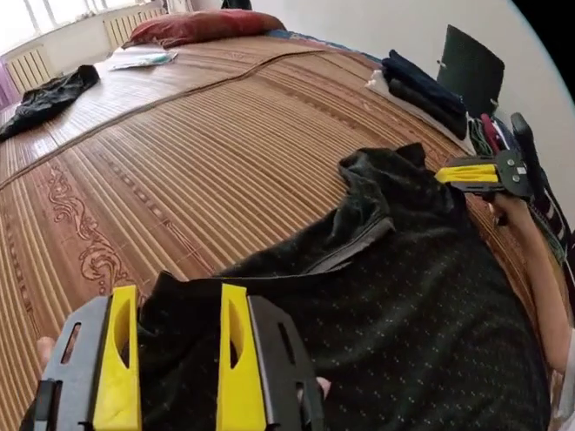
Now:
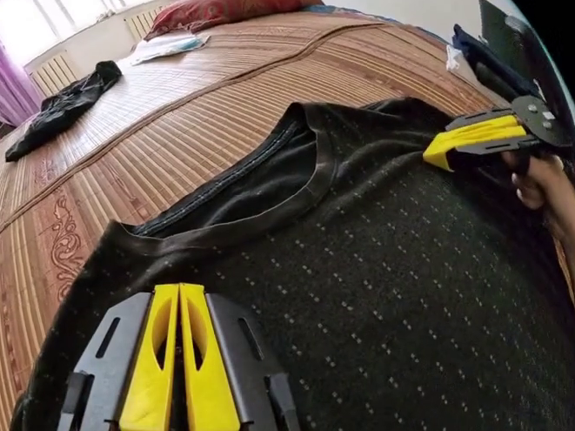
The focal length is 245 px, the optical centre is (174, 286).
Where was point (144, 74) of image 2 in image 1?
[119, 81]
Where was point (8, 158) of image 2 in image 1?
out of view
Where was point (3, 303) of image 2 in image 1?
[8, 232]
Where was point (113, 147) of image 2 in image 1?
[96, 134]
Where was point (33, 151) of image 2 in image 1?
[21, 134]
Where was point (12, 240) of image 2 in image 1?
[13, 193]
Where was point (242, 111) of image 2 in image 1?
[188, 116]
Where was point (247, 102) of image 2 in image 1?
[193, 110]
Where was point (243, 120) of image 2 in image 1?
[187, 122]
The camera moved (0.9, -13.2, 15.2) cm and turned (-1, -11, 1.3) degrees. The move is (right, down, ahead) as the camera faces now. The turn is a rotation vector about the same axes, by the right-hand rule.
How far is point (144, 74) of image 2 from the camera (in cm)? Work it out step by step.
In image 1: (119, 81)
Lens distortion: too large to triangulate
Depth ≈ 63.7 cm
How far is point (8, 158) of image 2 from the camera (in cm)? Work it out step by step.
In image 1: out of view, so can't triangulate
Depth ≈ 65.7 cm
